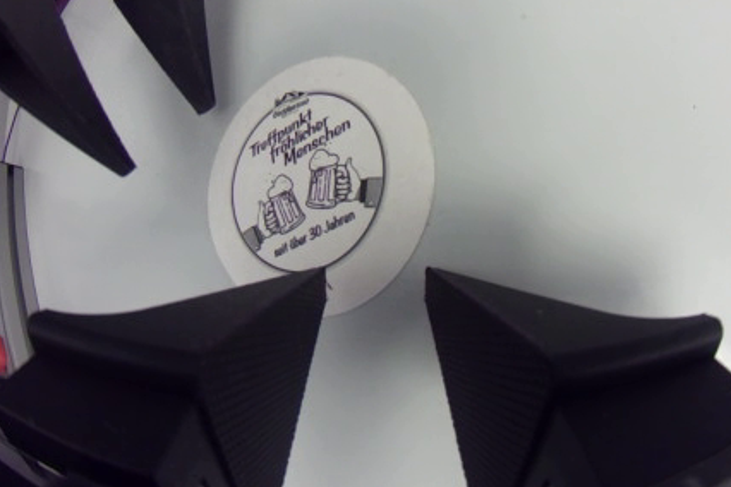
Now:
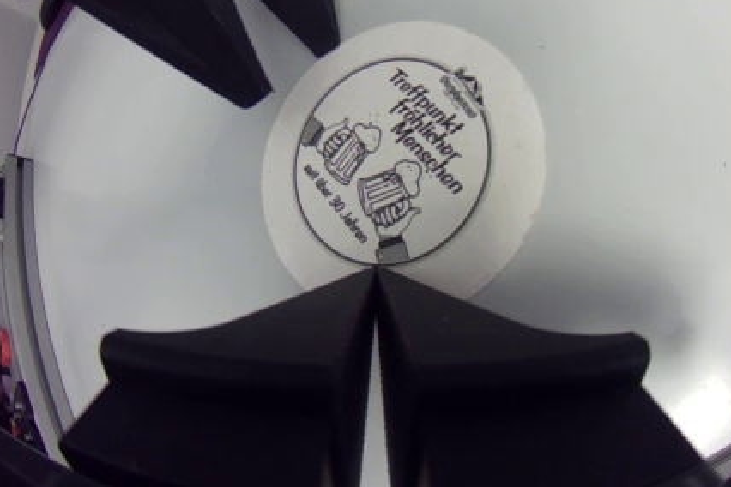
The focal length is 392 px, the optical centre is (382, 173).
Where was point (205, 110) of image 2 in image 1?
hidden
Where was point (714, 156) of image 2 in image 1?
[682, 98]
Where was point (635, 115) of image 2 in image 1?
[608, 67]
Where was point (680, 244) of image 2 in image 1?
[660, 173]
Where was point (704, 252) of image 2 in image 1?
[683, 180]
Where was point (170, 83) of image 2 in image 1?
hidden
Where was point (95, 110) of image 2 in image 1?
hidden
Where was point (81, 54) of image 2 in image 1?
hidden
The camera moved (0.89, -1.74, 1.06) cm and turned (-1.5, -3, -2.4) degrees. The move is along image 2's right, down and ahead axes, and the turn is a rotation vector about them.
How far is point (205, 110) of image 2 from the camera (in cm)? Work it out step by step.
Same point in image 1: hidden, so can't triangulate
Estimated depth ≈ 17.2 cm
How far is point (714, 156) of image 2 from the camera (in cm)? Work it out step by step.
Same point in image 1: (682, 98)
Lens distortion: too large to triangulate
Estimated depth ≈ 7.9 cm
